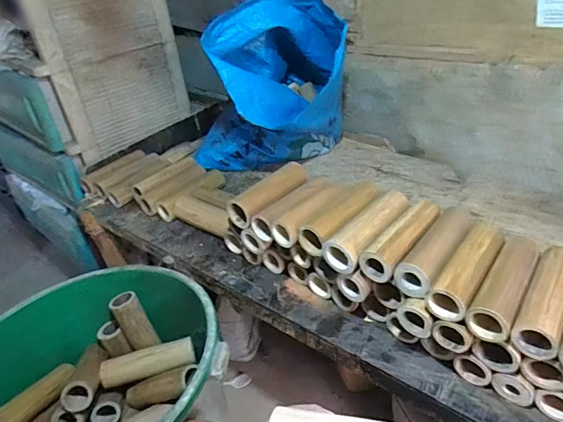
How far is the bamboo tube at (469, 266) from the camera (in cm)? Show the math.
Edge pixels: (490, 224), (439, 319)
Actual size ~ 15.6 cm
Apparent size = sqrt((490 - 439)**2 + (319 - 224)**2) = 108 px
Focal length ~ 420 px
Depth = focal length * actual size / apparent size = 420 * 15.6 / 108 = 60.7 cm
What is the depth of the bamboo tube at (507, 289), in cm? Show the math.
Edge pixels: (522, 237), (482, 340)
Actual size ~ 15.4 cm
Apparent size = sqrt((522 - 482)**2 + (340 - 237)**2) = 110 px
Depth = focal length * actual size / apparent size = 420 * 15.4 / 110 = 58.8 cm
